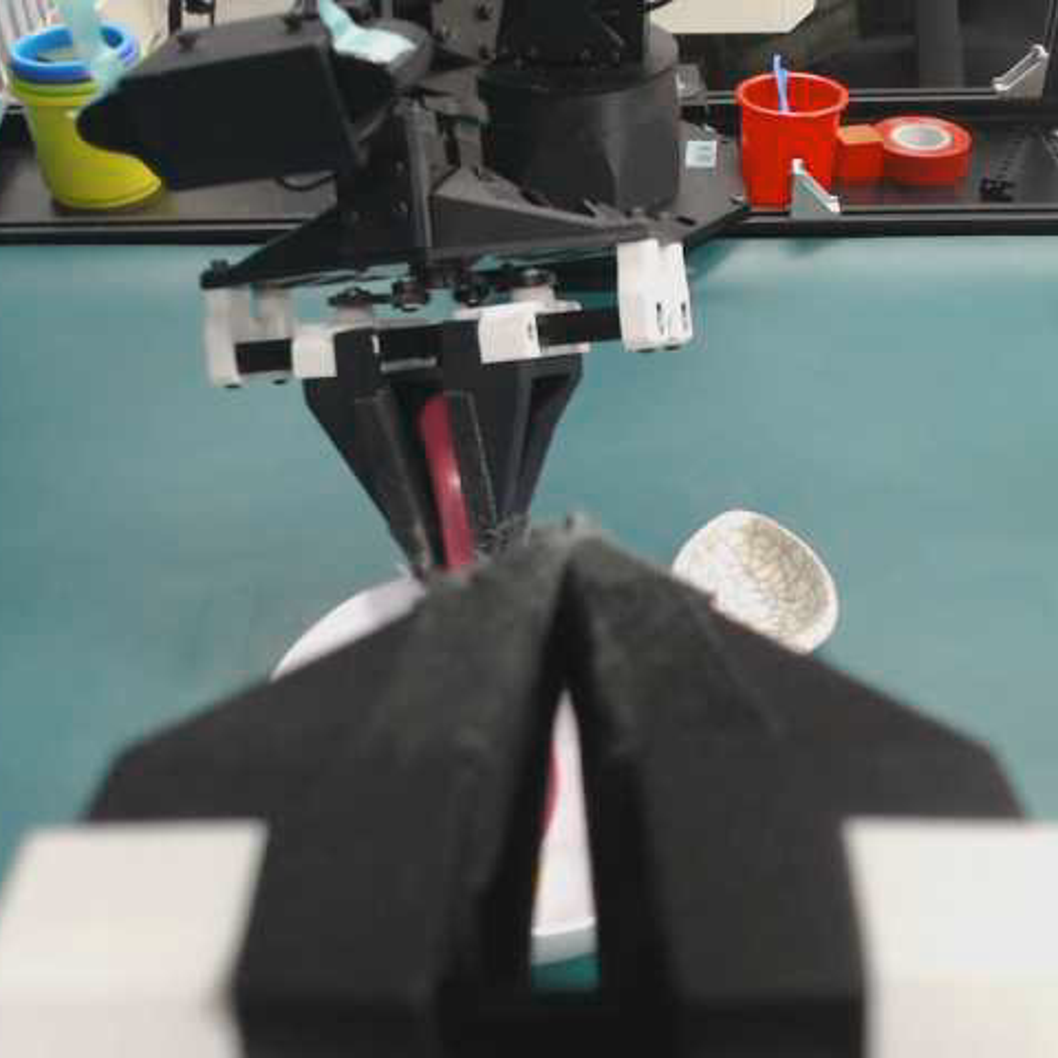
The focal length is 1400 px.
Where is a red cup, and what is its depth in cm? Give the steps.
Position in the image: (790, 128)
Opposite edges: (741, 138), (836, 138)
Apparent size = 836 - 741 = 95 px
Real size: about 5.8 cm
Distance from the camera = focal length * real size / apparent size = 1400 * 5.8 / 95 = 85.5 cm
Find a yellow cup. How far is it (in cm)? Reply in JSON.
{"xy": [56, 162], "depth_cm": 87.0}
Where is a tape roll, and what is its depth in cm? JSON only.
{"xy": [920, 146], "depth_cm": 93.6}
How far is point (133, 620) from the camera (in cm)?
57.1
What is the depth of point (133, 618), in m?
0.573
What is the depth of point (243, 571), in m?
0.596
